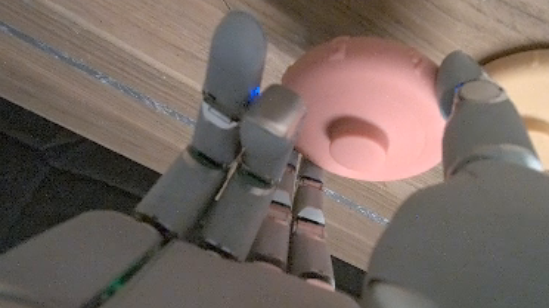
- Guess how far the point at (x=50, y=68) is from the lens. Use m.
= 0.412
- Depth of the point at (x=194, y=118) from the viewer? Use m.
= 0.379
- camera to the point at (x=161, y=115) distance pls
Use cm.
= 40.5
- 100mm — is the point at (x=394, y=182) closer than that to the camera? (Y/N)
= N.
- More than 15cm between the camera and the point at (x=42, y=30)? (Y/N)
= Y.
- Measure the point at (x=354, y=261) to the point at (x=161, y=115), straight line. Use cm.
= 43.0
